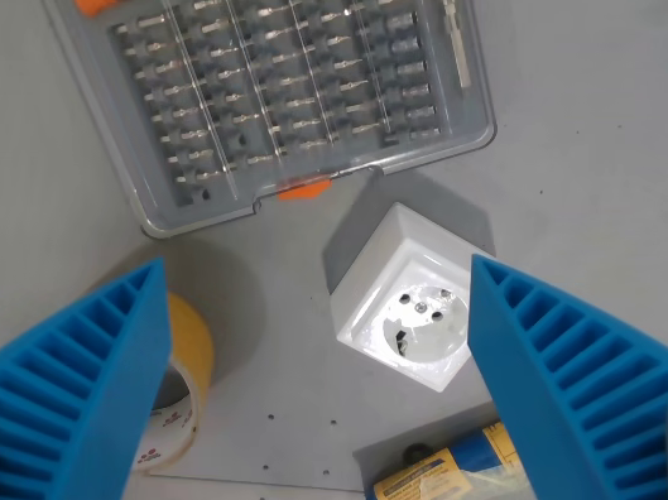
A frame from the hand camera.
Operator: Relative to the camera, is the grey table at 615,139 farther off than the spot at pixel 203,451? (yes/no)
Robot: No.
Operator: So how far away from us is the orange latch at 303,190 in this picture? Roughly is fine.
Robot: Approximately 14 inches.
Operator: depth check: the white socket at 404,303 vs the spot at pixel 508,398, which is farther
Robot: The white socket at 404,303.
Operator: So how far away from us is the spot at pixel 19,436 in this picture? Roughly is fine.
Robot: Approximately 4 inches.
